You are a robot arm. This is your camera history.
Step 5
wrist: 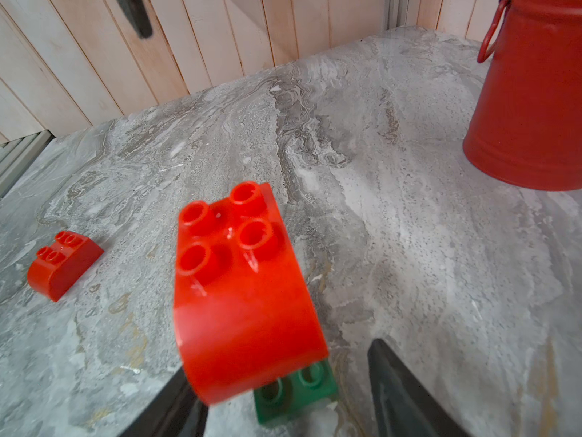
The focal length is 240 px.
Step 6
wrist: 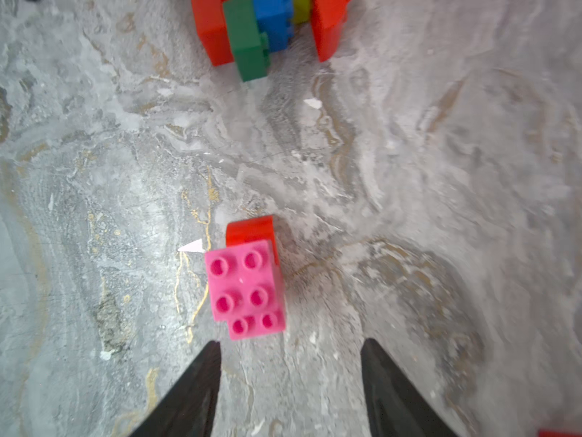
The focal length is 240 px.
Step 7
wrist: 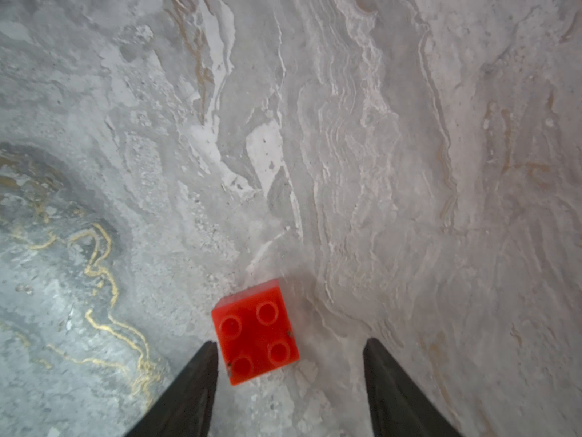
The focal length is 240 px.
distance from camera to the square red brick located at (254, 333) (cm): 10.9
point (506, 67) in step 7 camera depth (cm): 14.9
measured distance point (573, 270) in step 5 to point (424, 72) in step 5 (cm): 29.2
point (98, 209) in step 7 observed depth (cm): 12.6
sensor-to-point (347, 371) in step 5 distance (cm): 12.7
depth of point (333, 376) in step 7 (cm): 13.0
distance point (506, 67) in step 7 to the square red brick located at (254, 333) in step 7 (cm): 20.6
